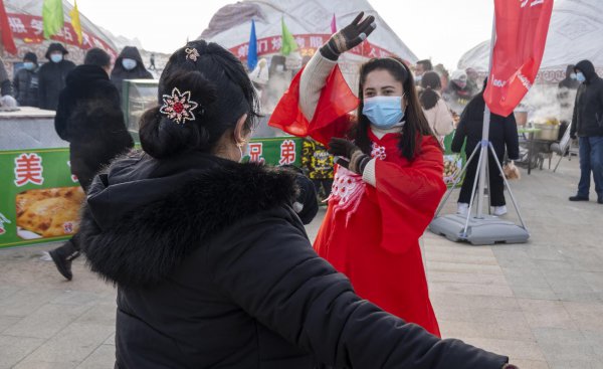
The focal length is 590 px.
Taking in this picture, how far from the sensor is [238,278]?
1.16m

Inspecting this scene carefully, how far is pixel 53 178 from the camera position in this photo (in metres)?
5.94

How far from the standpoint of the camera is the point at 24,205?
5.82 meters

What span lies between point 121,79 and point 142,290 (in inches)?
307

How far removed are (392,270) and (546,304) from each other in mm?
2501

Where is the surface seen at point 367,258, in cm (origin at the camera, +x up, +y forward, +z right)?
(-35, 275, 31)

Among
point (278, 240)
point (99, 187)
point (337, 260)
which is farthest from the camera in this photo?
point (337, 260)

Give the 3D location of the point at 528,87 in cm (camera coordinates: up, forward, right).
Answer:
(91, 550, 213)

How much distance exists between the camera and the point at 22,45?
1606cm

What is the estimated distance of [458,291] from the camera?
4902 mm

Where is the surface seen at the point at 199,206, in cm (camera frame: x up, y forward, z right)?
(-5, 122, -21)

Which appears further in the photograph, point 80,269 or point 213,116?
point 80,269

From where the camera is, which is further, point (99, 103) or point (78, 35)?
point (78, 35)

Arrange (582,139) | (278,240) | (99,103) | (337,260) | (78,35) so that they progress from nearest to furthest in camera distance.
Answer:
1. (278,240)
2. (337,260)
3. (99,103)
4. (582,139)
5. (78,35)

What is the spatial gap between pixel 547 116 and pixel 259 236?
1632 centimetres

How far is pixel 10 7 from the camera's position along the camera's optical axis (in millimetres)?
16781

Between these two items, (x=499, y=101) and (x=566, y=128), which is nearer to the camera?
(x=499, y=101)

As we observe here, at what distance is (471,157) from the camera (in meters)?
6.79

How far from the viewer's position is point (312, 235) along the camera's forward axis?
21.6 ft

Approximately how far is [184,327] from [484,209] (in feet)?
25.5

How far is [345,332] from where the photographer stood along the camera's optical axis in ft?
3.52

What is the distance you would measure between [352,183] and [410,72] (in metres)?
0.65

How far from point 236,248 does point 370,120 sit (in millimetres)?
1879
